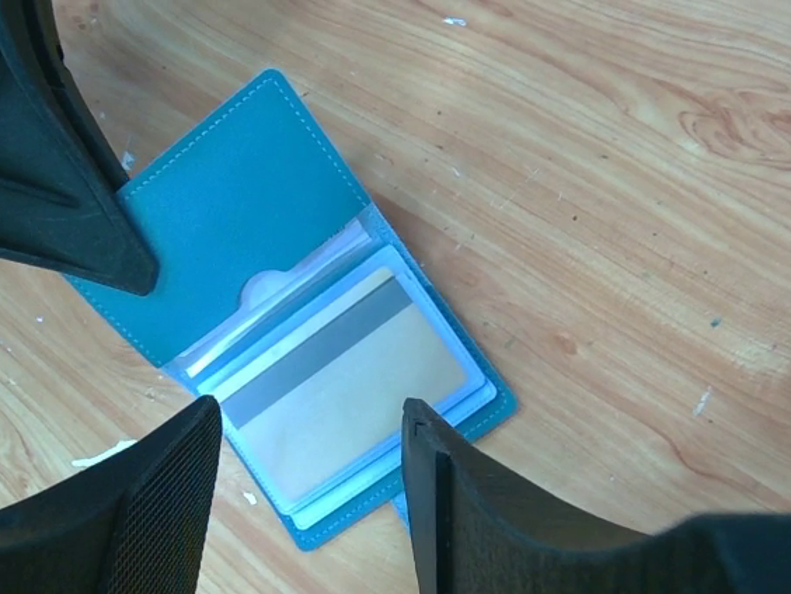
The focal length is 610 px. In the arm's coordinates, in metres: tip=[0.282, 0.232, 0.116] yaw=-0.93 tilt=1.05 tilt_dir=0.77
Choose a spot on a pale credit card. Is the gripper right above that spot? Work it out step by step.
Pale credit card: pixel (341, 386)
Where the gripper would land: (370, 421)
Error right in the image ≈ -0.010 m
Error up in the image ≈ 0.013 m
Image right, in the arm's axes = (cos(yaw), sin(yaw)) = (cos(-0.93), sin(-0.93)) = (0.598, -0.802)
Image up, in the arm's axes = (-sin(yaw), cos(yaw)) = (0.802, 0.598)
Move = error right × image right + error up × image up = -0.010 × (0.598, -0.802) + 0.013 × (0.802, 0.598) = (0.004, 0.016) m
Goal = tip + move = (0.282, 0.232) + (0.004, 0.016) = (0.286, 0.248) m
Length of the move = √(0.004² + 0.016²) = 0.016 m
Lined up (within 0.02 m)? 0.016 < 0.02, so yes
